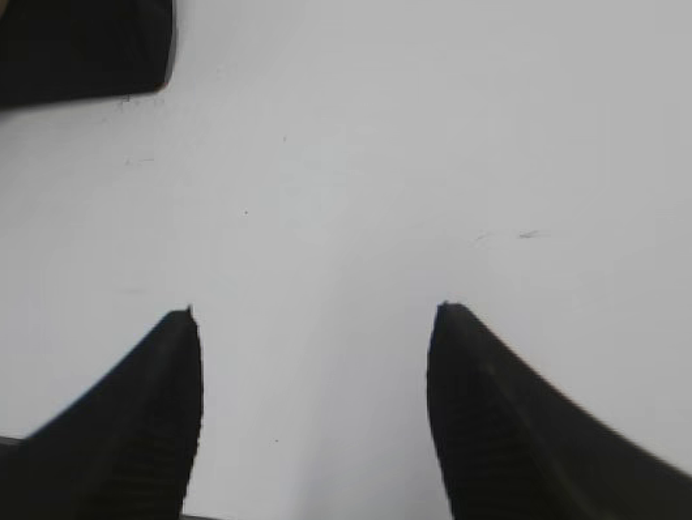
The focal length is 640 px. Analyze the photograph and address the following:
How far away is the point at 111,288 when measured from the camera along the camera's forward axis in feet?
1.213

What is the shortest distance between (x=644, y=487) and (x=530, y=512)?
13 mm

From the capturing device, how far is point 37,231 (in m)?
0.387

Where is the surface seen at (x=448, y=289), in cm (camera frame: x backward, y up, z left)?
(-37.5, -1.7, -5.9)

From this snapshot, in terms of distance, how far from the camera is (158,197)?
1.317ft

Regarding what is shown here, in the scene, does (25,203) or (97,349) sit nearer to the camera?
(97,349)

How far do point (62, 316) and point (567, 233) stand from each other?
0.301 metres

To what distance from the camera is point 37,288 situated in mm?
369

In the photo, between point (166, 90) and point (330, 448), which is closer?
point (330, 448)

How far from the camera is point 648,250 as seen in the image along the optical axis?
0.392 metres

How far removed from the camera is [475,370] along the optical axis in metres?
0.096

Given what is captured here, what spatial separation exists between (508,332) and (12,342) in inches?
10.78

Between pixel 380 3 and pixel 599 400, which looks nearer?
pixel 599 400

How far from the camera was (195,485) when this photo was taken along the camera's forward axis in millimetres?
319

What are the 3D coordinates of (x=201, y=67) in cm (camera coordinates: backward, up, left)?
(-46.0, 14.1, 10.6)

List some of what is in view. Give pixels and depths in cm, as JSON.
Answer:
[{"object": "black bag", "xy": [60, 13], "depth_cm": 39.3}]

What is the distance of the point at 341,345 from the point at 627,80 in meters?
0.287

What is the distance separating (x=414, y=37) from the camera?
0.479 meters
